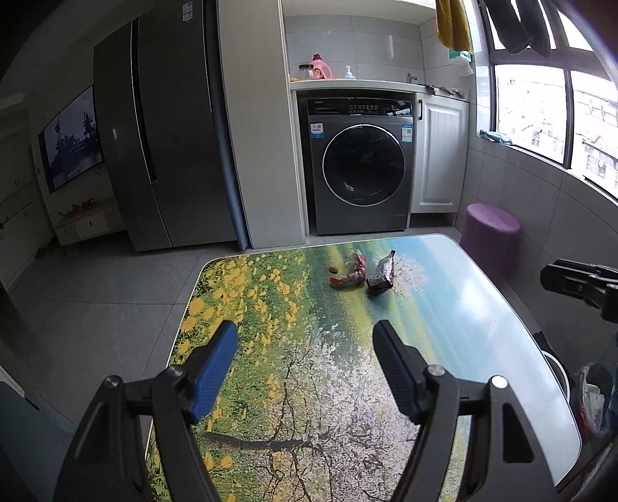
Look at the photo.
<question>does the camera sit more than 90 cm from the dark washing machine near (360,166)
Options: No | Yes</question>
<answer>Yes</answer>
<question>Looking at this photo, is the spot at (443,197) farther from the camera than the tall grey fridge near (162,147)?
Options: Yes | No</question>
<answer>Yes</answer>
<question>How much more remote from the camera is the pink detergent bottle near (321,68) than the spot at (383,134)?
Options: 11.1 cm | 29.1 cm | 18.0 cm</question>
<answer>18.0 cm</answer>
<question>Can you tell how far the spot at (339,214) is from the camera?
Options: 138.7 cm | 272.1 cm</question>
<answer>138.7 cm</answer>
<question>Which would the camera see as farther away: the spot at (138,294) or the table near (444,309)?
Options: the table near (444,309) | the spot at (138,294)</question>
<answer>the spot at (138,294)</answer>
